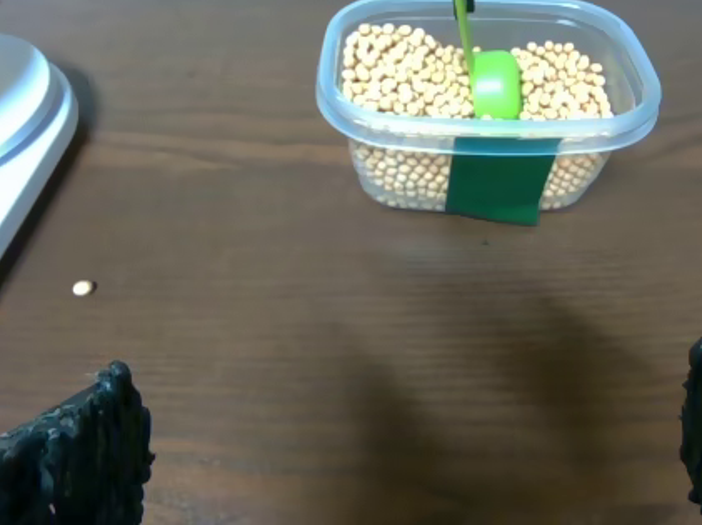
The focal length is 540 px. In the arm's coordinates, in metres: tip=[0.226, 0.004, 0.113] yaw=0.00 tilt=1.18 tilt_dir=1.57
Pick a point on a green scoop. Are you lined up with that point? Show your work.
Green scoop: pixel (494, 84)
Where the gripper would land if it went straight down: below the picture
Error right in the picture ≈ 0.047 m
Error up in the picture ≈ 0.204 m
Picture right, in the arm's axes = (cos(yaw), sin(yaw)) = (cos(0.00), sin(0.00)) = (1.000, 0.000)
Picture up, in the arm's axes = (-sin(yaw), cos(yaw)) = (0.000, 1.000)
Move = error right × picture right + error up × picture up = 0.047 × (1.000, 0.000) + 0.204 × (0.000, 1.000) = (0.047, 0.204) m
New position = tip + move = (0.226, 0.004) + (0.047, 0.204) = (0.273, 0.208) m
Distance to move = √(0.047² + 0.204²) = 0.209 m
Lined up (within 0.02 m)? 0.209 ≥ 0.02, so no
